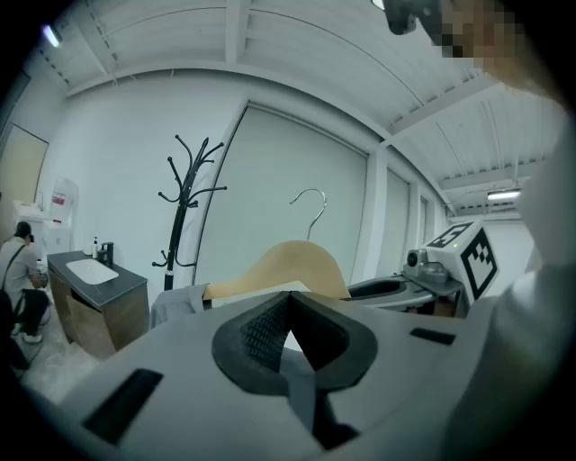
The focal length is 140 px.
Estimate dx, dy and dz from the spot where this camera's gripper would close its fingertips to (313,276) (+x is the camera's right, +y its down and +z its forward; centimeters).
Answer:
(1.9, -0.1, 3.1)

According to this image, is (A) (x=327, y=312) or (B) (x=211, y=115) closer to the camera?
(A) (x=327, y=312)

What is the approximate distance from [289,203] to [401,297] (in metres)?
1.16

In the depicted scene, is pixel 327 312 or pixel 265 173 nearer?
pixel 327 312

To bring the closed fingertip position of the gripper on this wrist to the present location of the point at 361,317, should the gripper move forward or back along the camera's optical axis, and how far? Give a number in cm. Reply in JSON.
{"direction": "back", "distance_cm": 5.0}

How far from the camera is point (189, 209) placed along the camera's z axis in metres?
0.84

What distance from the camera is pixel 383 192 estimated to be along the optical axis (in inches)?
53.58

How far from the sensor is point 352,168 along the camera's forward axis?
1413mm

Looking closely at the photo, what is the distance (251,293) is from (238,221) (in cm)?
104.5

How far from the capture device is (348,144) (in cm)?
137.7

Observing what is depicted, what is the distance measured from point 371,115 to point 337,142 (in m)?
0.50

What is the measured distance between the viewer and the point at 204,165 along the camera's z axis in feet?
2.82

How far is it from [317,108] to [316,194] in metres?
0.91

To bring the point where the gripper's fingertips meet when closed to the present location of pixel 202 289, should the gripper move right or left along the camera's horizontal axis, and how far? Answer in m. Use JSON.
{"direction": "left", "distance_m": 0.125}

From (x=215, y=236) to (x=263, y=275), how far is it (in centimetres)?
108.1

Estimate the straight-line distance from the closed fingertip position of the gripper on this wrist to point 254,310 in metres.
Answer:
0.05

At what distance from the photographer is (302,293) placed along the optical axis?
0.334ft

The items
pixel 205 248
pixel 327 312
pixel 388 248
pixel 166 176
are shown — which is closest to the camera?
pixel 327 312

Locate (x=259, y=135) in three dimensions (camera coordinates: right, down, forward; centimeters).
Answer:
(-27.9, -89.8, 113.9)

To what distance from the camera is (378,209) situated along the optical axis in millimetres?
1330

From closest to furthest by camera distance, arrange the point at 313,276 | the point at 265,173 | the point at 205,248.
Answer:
the point at 313,276
the point at 205,248
the point at 265,173

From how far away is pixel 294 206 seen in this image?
4.045 feet

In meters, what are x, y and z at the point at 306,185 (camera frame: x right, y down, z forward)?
(0.169, -0.413, 1.262)

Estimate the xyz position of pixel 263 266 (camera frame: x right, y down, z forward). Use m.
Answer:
(-0.029, 0.043, 0.148)

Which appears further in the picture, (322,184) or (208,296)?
(322,184)

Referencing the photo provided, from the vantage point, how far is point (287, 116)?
1179 mm

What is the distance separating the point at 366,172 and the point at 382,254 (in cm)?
105.0
